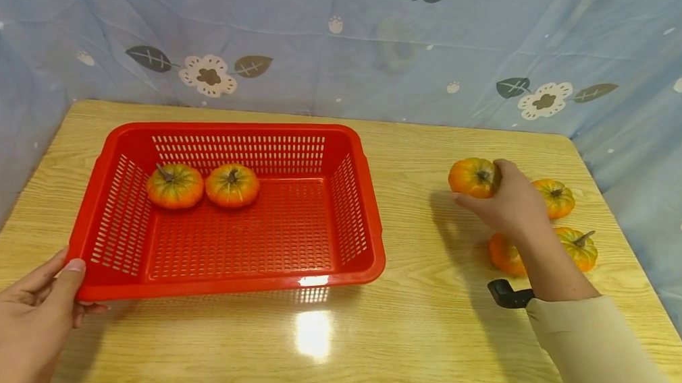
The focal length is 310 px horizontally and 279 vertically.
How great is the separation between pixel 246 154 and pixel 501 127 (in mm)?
525

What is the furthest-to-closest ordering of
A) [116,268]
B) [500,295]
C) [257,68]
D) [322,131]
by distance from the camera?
[257,68] → [322,131] → [500,295] → [116,268]

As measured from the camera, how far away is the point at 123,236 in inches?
15.07

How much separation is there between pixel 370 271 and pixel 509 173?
239 mm

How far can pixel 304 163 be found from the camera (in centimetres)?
54.5

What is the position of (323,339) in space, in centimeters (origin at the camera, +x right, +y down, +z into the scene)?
(-2.3, 21.6, 40.1)

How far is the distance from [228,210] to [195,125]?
0.145 meters

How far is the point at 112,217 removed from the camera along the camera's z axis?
372 mm

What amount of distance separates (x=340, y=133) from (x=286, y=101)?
187 mm

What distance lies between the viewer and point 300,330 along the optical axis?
1.321 feet

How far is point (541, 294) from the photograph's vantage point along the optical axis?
356 millimetres

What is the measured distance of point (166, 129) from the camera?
0.434 m

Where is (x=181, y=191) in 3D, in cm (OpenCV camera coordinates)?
(-22.7, -0.1, 43.5)

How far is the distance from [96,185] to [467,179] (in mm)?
489

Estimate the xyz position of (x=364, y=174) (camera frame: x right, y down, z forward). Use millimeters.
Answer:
(32, -26, 437)

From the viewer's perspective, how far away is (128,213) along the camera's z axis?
1.318 ft

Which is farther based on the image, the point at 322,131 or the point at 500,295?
the point at 322,131

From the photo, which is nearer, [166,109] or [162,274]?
[162,274]

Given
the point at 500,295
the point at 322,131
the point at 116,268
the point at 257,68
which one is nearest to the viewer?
the point at 116,268

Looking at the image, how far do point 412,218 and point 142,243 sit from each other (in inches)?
16.29

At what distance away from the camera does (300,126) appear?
460 millimetres

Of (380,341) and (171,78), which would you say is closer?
(380,341)

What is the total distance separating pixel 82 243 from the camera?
0.322 m
